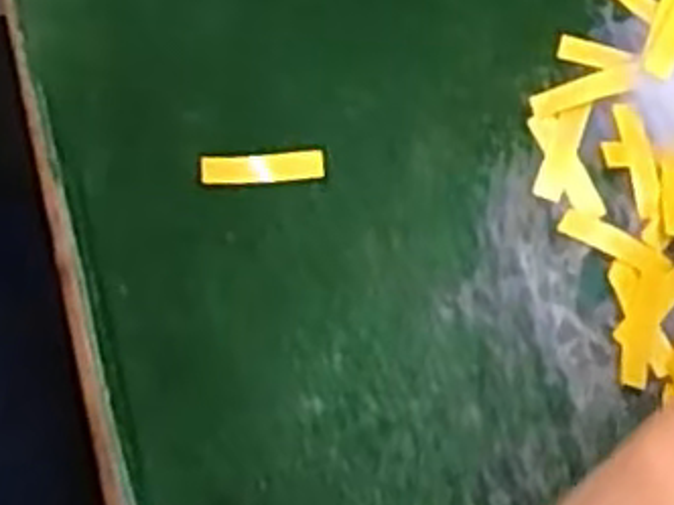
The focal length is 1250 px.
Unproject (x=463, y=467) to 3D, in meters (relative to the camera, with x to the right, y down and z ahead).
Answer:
(0.030, 0.050, 0.295)

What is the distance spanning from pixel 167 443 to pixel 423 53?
11.4 centimetres

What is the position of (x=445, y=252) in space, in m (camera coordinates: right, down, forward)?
(0.026, 0.000, 0.305)

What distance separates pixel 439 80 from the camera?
12.24 inches

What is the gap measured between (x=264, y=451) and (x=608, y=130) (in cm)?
11.4

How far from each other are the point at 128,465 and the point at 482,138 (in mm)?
115

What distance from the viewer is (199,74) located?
31.1 centimetres

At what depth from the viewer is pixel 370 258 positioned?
1.000 feet

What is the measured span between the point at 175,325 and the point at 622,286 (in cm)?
10.7

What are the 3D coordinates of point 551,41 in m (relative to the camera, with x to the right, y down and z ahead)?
(0.054, -0.053, 0.313)

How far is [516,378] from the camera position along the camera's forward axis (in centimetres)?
29.9

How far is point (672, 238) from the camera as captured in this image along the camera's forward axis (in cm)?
30.2

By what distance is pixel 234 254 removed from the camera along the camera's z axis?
305 mm

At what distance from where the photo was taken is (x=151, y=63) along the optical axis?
1.024ft

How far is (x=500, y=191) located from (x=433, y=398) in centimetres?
5.3

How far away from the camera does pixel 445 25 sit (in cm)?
31.4

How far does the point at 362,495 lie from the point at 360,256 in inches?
2.21

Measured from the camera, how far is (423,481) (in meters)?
0.295
